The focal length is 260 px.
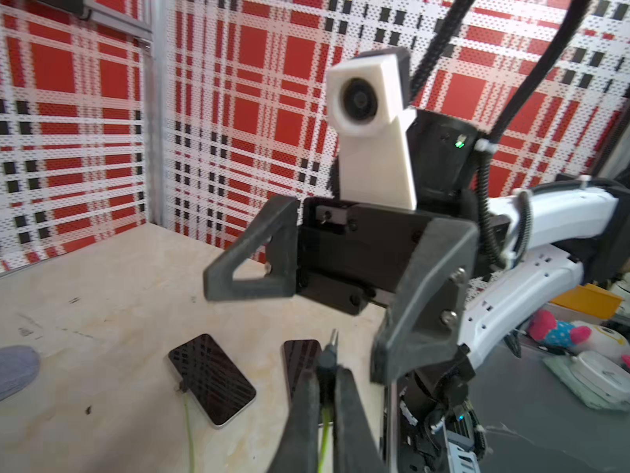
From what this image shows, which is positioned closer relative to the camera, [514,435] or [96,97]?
[514,435]

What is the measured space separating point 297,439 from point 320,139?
25.02 inches

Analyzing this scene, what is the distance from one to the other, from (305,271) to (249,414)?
12.13 inches

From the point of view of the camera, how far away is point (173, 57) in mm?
677

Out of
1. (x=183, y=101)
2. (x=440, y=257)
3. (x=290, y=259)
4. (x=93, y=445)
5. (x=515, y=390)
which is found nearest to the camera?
(x=440, y=257)

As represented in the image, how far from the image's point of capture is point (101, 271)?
57.2cm

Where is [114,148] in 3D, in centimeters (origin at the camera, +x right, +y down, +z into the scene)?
(-49.4, -20.4, 67.3)

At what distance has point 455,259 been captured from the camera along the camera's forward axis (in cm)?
12.0

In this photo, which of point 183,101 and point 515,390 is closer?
point 515,390

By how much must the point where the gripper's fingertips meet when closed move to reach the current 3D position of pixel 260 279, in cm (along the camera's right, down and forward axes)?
(-3.3, -2.7, 5.2)

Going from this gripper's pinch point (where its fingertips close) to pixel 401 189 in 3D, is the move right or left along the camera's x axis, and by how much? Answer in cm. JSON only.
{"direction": "right", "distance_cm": 4.8}

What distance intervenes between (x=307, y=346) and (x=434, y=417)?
0.229 m

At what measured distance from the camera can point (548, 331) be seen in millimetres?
639

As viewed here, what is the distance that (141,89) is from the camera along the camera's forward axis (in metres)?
0.689

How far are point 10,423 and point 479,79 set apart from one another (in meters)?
0.874

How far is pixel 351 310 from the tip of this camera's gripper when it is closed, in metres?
0.083

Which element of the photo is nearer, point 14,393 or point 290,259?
point 290,259

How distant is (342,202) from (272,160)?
0.558 meters

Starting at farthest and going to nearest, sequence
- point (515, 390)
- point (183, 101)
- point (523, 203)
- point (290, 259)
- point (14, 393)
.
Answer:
1. point (183, 101)
2. point (515, 390)
3. point (14, 393)
4. point (523, 203)
5. point (290, 259)

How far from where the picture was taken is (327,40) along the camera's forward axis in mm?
570

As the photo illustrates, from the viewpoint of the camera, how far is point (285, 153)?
0.678 m

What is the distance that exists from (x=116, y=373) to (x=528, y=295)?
0.596m

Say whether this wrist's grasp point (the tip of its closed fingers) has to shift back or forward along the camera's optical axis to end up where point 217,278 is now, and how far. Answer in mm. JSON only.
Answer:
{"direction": "forward", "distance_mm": 25}

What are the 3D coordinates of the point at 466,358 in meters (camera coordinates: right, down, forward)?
(0.207, 0.155, 0.355)

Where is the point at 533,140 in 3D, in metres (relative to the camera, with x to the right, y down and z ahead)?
(0.461, -0.190, 0.541)

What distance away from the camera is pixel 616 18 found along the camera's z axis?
44.8 cm

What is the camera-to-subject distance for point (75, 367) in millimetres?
391
